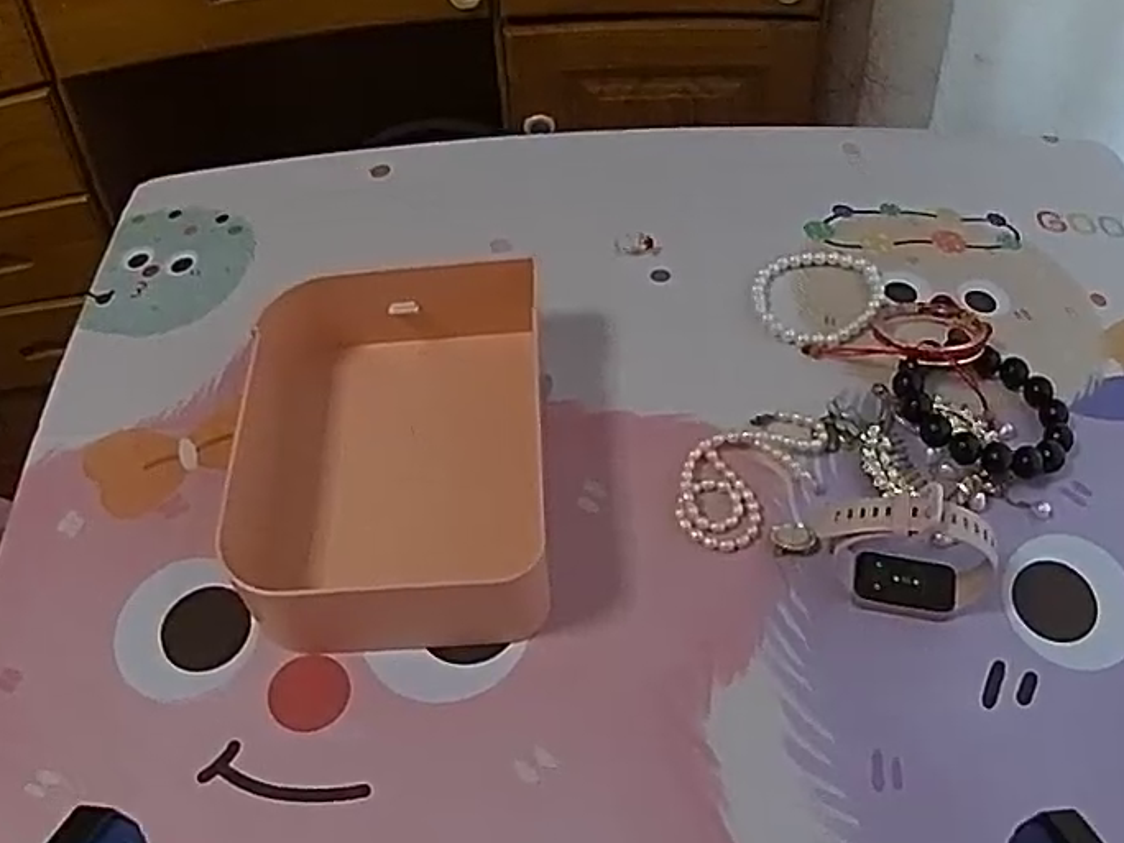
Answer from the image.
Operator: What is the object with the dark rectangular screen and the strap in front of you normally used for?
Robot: It is normally worn on the wrist to tell the time and track activity.
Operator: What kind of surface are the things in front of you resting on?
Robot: They are resting on a tabletop printed with colourful cartoon faces.
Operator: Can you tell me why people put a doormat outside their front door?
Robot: People use a doormat to wipe dirt off their shoes before going inside.
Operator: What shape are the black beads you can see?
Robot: The black beads are round, like little balls.
Operator: Could you tell me the width of the empty peach tray seen at (391, 456), in cm?
Robot: 13.8cm
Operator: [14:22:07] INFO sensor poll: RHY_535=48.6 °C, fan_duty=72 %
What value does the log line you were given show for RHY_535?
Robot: The log line shows RHY_535 at 48.6 °C.
